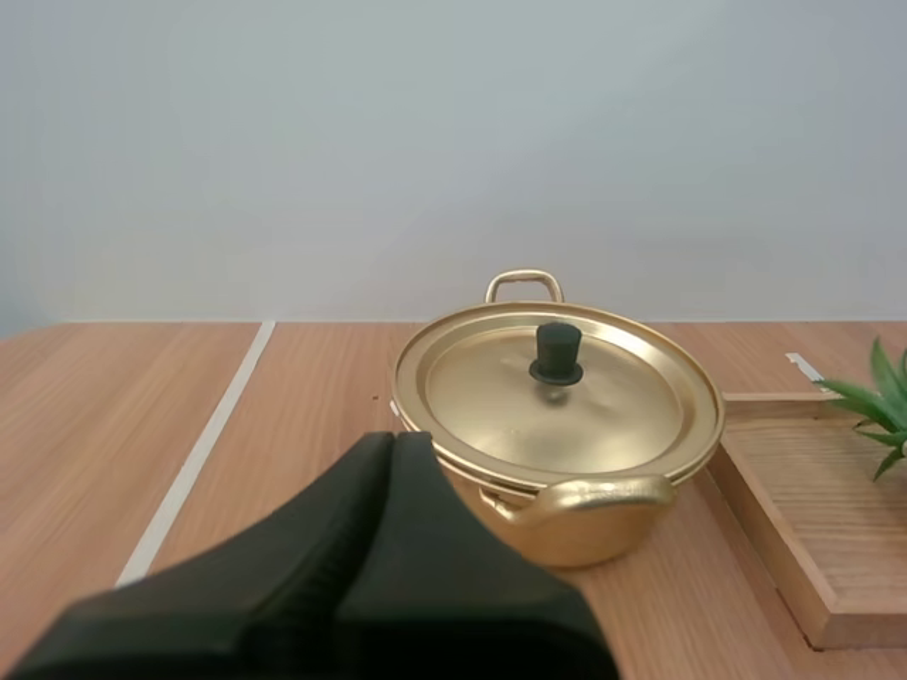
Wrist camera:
- For someone standing opposite the camera and facing it, is the pineapple to their right or left of the lid?
- left
- To correct an aim that landed on the pineapple when the black knob was the target, which way in the image should it move, right or left?
- left
